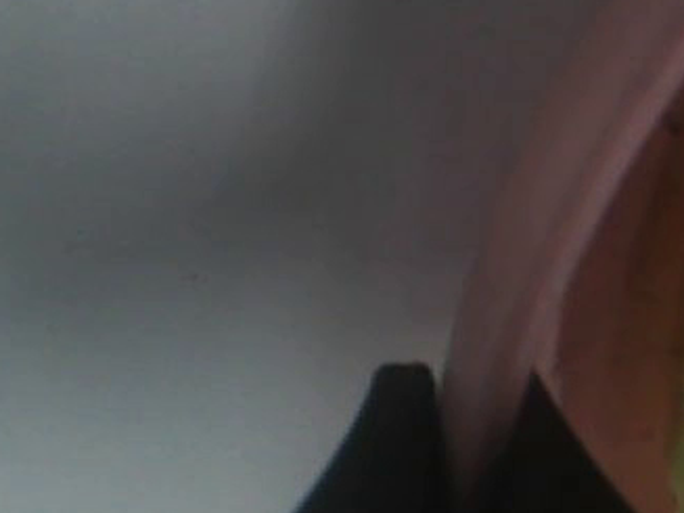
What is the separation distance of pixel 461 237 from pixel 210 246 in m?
0.034

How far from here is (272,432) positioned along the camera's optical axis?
6.09 inches

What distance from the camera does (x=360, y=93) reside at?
0.436ft

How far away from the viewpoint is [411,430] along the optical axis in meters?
0.099

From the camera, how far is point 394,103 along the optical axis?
0.441 ft

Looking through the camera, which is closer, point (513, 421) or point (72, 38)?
point (513, 421)

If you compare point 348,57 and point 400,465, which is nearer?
point 400,465

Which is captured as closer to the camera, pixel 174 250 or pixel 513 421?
pixel 513 421

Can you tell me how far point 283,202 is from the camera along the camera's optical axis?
5.43 inches

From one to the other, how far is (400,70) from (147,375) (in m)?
0.054

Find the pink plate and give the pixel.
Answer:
[603,145]

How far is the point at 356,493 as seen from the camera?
0.293 ft

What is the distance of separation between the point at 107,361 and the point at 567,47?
0.242 feet

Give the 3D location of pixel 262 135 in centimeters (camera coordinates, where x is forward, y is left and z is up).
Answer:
(13.3, 1.0, 1.5)

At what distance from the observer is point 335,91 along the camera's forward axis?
132mm

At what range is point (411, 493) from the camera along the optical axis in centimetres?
8.9

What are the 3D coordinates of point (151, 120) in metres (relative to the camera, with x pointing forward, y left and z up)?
(0.129, 0.023, 0.017)

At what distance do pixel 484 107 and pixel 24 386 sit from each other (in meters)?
0.070
